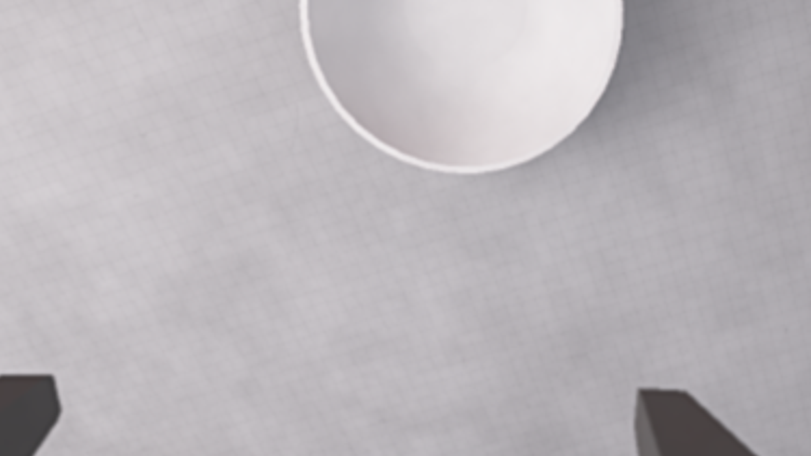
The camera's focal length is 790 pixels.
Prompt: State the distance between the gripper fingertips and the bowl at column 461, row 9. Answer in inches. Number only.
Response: 13.2

